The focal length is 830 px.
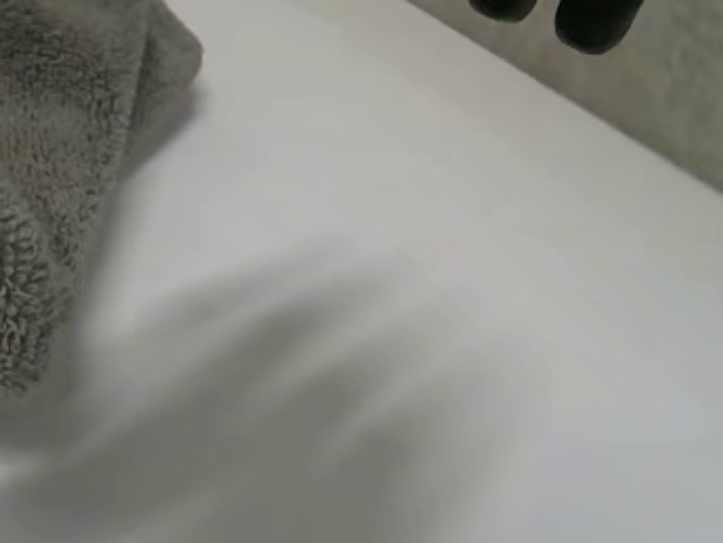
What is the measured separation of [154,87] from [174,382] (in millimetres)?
129

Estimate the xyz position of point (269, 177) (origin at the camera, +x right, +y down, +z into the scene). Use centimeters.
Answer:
(-3.9, -4.0, 34.3)

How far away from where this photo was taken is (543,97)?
620 millimetres

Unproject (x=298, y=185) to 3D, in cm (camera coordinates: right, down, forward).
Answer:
(-2.7, -3.6, 34.8)

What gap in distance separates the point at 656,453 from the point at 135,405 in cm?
18.7

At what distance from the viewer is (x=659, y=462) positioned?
30.2cm

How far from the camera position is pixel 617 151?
58.2cm

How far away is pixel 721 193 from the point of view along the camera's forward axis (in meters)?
0.609

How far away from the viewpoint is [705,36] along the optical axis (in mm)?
588

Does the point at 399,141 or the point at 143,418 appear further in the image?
the point at 399,141

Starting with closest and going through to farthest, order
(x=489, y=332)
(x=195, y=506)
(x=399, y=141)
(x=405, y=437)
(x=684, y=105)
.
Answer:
1. (x=195, y=506)
2. (x=405, y=437)
3. (x=489, y=332)
4. (x=399, y=141)
5. (x=684, y=105)

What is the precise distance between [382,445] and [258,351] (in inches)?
1.83

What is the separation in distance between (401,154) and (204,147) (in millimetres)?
121

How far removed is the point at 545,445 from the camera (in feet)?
0.918

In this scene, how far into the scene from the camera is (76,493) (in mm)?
193

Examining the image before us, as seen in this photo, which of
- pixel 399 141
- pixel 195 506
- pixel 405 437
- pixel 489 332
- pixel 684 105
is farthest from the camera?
pixel 684 105

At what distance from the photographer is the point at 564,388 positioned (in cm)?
31.2

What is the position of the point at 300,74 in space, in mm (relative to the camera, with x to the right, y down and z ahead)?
(-35, -111, 462)

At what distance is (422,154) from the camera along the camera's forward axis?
435 mm

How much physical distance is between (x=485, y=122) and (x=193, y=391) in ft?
1.108

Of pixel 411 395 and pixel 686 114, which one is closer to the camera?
pixel 411 395

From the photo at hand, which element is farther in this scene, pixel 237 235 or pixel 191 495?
pixel 237 235

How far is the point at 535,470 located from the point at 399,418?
0.151 ft
